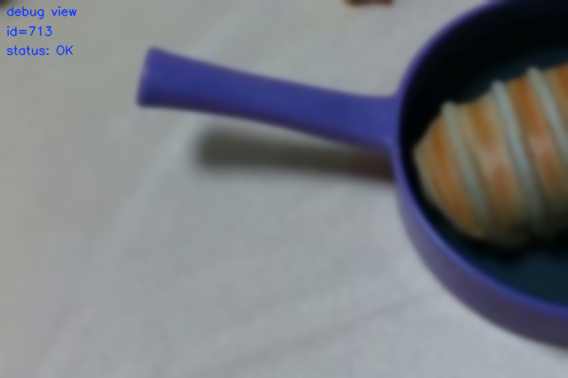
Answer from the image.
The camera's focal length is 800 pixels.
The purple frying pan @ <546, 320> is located 22.5cm from the end effector's fingertips.
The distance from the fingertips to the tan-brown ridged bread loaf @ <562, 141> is 21.9cm.
